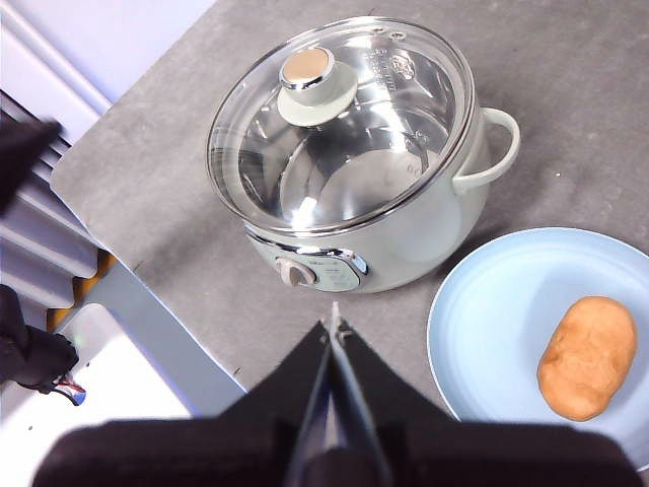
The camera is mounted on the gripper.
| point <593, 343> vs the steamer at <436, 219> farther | the steamer at <436, 219> |
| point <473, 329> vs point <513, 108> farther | point <513, 108> |
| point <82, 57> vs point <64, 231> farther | point <64, 231> |
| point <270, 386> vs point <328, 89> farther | point <328, 89> |
